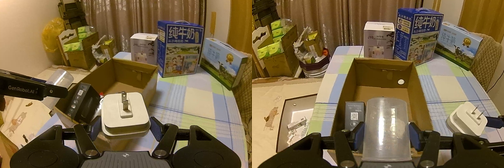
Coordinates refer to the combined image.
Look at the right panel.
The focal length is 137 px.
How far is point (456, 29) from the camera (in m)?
0.644
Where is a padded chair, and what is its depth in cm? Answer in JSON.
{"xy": [486, 59], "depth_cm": 84.6}
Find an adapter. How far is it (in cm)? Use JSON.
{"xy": [467, 120], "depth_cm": 17.3}
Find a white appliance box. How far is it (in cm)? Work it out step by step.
Location: (378, 39)
Endpoints: (363, 39), (394, 41)
Apparent size = sqrt((394 - 363)**2 + (41 - 39)**2) = 31 px
Real size ~ 13.5 cm
Depth = focal length * real size / apparent size = 137 * 13.5 / 31 = 59.7 cm
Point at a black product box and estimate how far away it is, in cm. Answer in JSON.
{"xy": [355, 115], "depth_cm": 28.8}
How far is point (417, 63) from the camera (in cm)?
67.4
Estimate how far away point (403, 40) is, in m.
0.559
